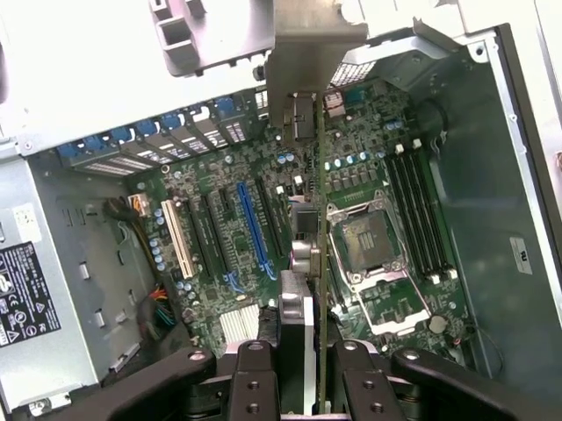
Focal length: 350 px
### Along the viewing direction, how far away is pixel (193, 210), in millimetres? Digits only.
376

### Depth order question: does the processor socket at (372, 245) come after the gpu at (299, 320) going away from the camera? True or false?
true

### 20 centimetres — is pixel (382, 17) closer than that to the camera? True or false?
false

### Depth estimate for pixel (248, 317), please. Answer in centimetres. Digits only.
37.6

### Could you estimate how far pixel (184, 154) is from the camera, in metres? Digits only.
0.356

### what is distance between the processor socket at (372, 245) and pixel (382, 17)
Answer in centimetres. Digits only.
22.3

